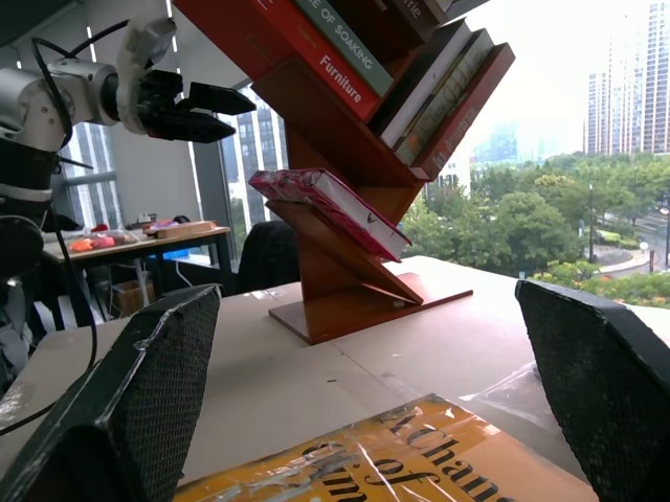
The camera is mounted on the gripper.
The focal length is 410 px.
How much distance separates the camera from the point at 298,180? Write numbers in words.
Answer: eighteen inches
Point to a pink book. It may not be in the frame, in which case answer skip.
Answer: 330,204
